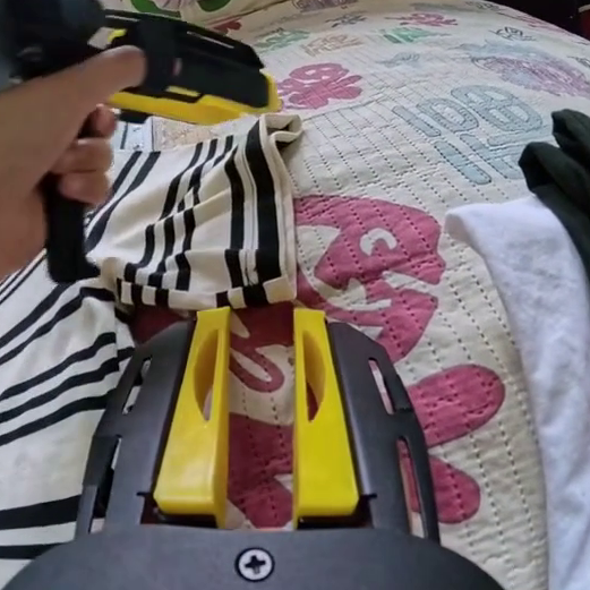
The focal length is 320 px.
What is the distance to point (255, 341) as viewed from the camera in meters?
0.166

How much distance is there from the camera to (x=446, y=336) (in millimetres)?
144

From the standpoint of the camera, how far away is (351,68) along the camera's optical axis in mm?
338

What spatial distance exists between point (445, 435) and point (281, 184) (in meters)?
0.184

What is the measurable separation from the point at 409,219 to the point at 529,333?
105mm

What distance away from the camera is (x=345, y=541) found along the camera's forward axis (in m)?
0.045

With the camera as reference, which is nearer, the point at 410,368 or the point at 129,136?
the point at 410,368

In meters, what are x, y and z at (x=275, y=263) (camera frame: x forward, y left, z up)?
(0.169, 0.010, 0.017)

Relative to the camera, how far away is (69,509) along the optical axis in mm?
115

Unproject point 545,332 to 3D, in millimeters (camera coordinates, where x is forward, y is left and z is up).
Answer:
(101, -95, -12)

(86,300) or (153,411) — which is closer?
(153,411)

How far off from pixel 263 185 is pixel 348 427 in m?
0.189

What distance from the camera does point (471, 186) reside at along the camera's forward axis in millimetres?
193

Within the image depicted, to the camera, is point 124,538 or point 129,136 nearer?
point 124,538

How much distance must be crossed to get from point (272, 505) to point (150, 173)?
30.3cm

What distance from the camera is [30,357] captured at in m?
0.174

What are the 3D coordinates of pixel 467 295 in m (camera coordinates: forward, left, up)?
(0.154, -0.089, 0.001)

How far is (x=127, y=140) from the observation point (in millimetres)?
359

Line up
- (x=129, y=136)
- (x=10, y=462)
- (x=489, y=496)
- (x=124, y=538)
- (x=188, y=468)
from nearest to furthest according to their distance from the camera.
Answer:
(x=124, y=538) < (x=188, y=468) < (x=489, y=496) < (x=10, y=462) < (x=129, y=136)

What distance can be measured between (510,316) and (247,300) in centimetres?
12.3

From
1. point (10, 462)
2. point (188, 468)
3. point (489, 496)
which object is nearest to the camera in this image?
point (188, 468)

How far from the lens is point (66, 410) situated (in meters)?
0.145

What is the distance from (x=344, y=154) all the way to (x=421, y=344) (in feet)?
0.534
